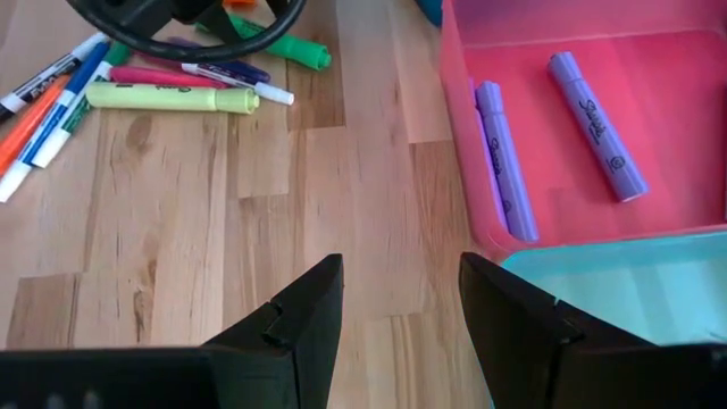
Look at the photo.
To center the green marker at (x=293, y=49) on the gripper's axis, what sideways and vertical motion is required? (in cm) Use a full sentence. The gripper should go 7.0 cm to the left and 6.8 cm up.
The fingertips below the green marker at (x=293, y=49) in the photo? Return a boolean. True.
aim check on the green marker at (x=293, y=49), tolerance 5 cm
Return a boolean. False
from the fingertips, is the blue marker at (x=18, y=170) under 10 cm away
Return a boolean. False
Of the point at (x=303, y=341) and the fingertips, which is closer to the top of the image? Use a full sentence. The fingertips are closer to the top edge than the point at (x=303, y=341).
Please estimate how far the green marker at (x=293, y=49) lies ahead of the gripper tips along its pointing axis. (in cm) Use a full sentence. Moving straight along its axis, the tool tip reaches the level of the green marker at (x=293, y=49) after 21.0 cm.
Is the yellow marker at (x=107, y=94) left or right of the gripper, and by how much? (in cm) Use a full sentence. The sideways correction needed to align the end effector with the yellow marker at (x=107, y=94) is 20.4 cm to the left.
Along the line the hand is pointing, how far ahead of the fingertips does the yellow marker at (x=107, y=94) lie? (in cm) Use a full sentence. The yellow marker at (x=107, y=94) lies ahead of the gripper tips, along the gripper axis, by 18.1 cm.
